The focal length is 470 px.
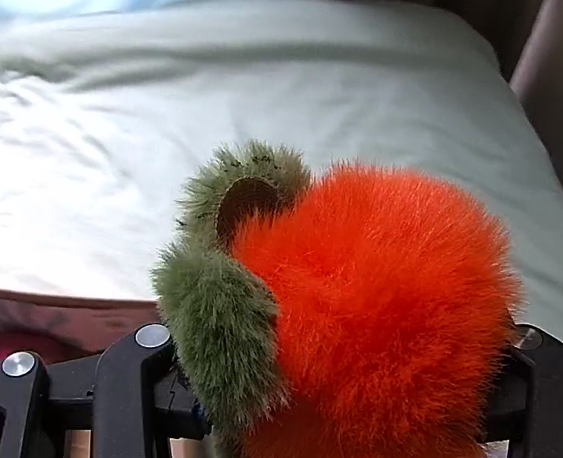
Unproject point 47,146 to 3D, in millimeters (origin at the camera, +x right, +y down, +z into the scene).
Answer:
(-309, -93, 554)

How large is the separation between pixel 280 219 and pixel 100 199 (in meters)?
0.48

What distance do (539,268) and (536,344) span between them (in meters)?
0.48

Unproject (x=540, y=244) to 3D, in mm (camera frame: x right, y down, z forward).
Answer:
(306, 29, 502)

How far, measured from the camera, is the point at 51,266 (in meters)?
0.47

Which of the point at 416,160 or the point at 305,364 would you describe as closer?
the point at 305,364

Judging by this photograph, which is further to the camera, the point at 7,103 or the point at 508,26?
the point at 508,26

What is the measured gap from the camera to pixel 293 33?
63.3 centimetres

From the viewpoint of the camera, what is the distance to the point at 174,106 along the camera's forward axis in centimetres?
59.9

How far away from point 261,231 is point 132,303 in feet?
0.99

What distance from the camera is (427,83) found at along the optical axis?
2.089ft

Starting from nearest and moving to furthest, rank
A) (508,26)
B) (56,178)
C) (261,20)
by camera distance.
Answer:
(56,178) < (261,20) < (508,26)

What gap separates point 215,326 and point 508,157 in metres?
0.60

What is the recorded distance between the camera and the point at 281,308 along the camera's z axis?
75mm

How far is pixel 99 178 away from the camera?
53.7 centimetres

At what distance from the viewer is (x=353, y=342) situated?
0.07 m

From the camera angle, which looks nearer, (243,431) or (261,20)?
(243,431)

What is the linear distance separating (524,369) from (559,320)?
46.5cm

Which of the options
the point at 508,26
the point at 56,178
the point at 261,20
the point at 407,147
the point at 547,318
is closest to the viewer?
the point at 547,318

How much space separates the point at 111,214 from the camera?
513 millimetres

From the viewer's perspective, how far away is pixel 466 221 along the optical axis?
0.271 feet

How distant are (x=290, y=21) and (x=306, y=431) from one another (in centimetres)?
66.2

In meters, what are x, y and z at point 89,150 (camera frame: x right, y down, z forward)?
(-0.247, -0.089, 0.556)
